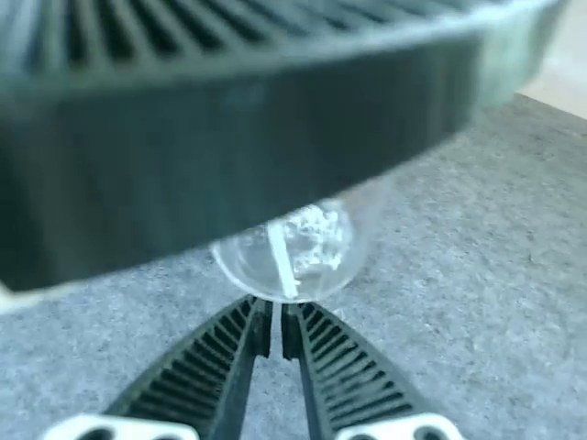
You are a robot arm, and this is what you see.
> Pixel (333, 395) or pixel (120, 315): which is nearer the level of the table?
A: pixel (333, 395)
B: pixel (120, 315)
B
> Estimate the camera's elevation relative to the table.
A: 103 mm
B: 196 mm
B
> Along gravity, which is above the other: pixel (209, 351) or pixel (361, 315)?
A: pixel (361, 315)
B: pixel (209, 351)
B
